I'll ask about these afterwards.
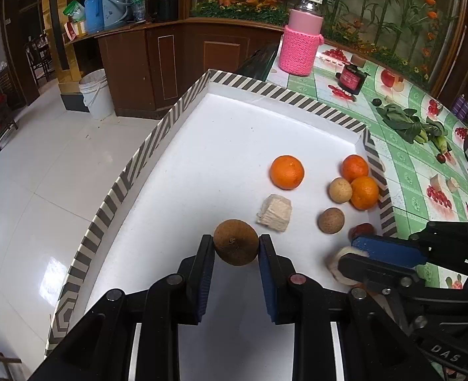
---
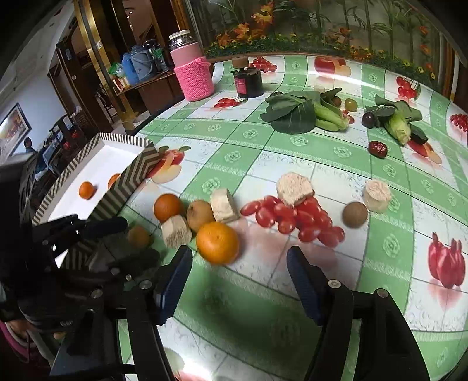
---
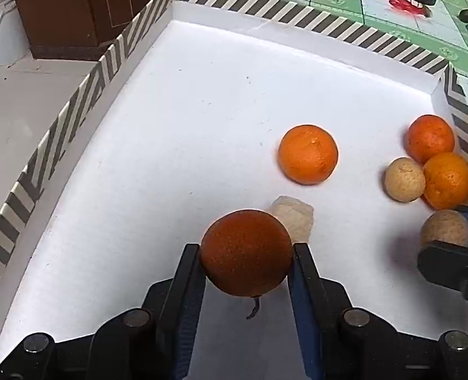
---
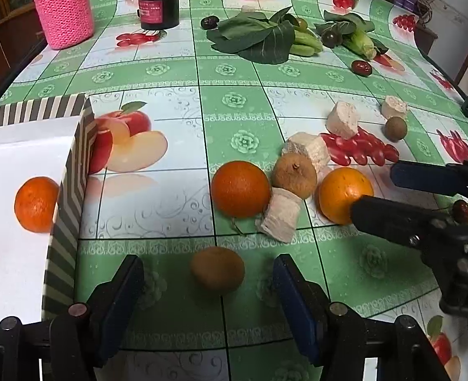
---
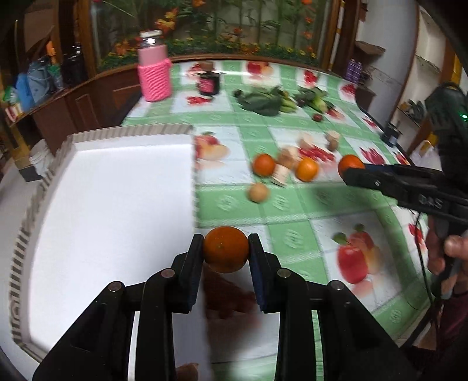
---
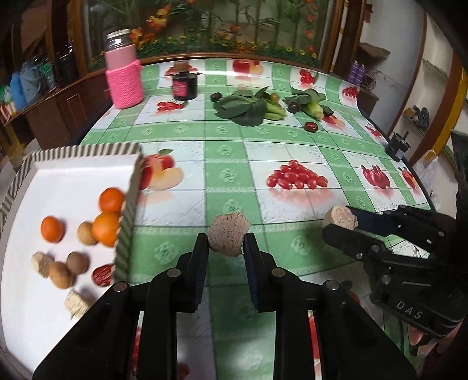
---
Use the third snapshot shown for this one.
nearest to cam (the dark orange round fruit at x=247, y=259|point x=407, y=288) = The dark orange round fruit at x=247, y=259
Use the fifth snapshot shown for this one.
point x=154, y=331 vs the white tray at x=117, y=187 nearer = Point x=154, y=331
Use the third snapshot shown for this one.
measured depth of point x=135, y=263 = 14 cm
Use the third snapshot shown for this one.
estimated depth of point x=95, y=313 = 13 cm
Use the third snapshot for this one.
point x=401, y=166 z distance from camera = 17 cm
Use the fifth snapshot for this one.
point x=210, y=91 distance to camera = 40 cm
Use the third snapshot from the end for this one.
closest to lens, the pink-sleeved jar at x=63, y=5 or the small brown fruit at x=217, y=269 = The small brown fruit
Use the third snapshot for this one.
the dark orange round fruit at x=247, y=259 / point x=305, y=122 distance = 12 cm
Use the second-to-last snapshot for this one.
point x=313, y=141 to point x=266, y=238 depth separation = 12 cm
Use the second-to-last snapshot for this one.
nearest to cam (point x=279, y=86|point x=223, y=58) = Point x=279, y=86
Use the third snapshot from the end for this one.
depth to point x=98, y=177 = 15 cm
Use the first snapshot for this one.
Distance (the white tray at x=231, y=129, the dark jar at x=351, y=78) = 34 cm
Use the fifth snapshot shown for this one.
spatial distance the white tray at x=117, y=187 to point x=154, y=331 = 20 cm
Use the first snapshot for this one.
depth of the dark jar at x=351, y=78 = 34 cm
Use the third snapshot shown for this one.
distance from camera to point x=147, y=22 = 19 cm
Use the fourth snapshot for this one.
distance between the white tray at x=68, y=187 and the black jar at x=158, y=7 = 28 cm
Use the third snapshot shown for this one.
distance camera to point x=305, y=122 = 20 cm
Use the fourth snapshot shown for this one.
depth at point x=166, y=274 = 12 cm
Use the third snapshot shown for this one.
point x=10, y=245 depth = 11 cm
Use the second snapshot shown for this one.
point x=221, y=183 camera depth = 19 cm
